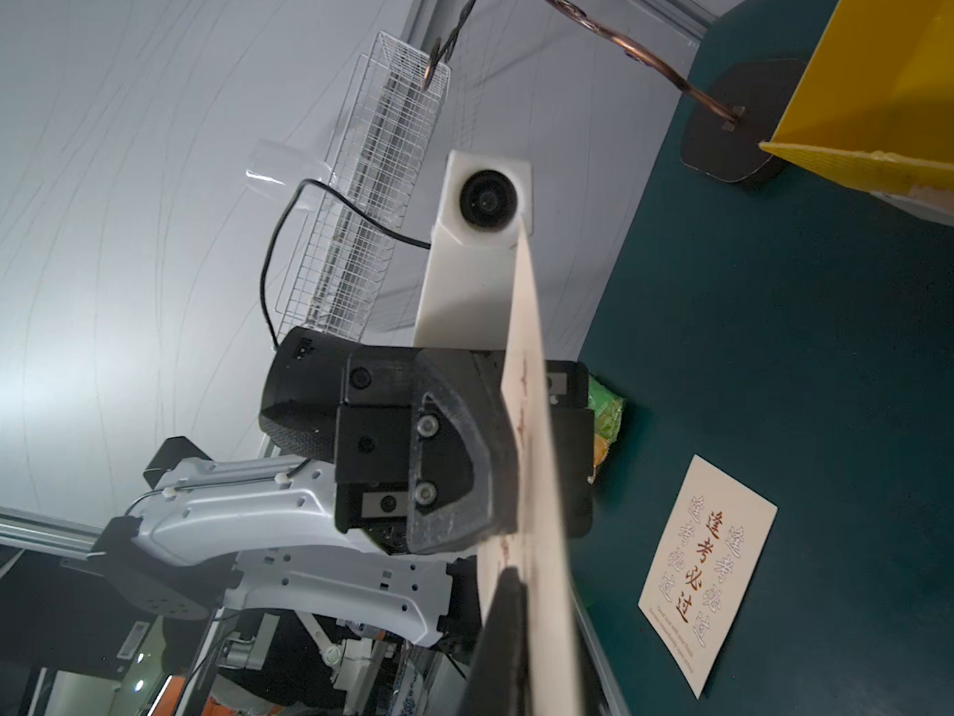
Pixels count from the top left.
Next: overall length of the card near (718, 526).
13.7 cm

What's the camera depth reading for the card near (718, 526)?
36.6 cm

